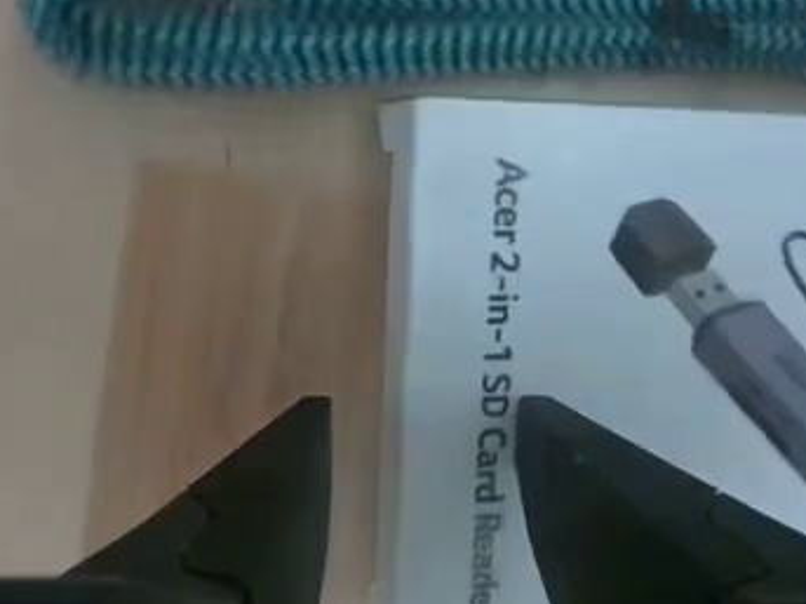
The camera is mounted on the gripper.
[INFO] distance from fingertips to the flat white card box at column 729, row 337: 0.05 metres
